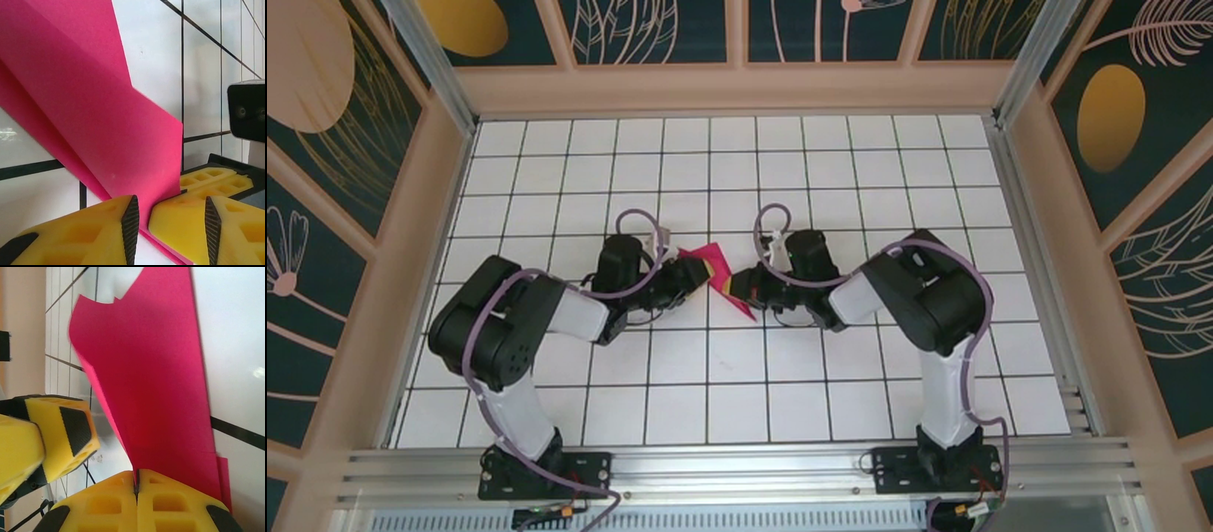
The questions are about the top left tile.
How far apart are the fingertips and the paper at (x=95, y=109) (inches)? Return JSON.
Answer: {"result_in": 2.0}
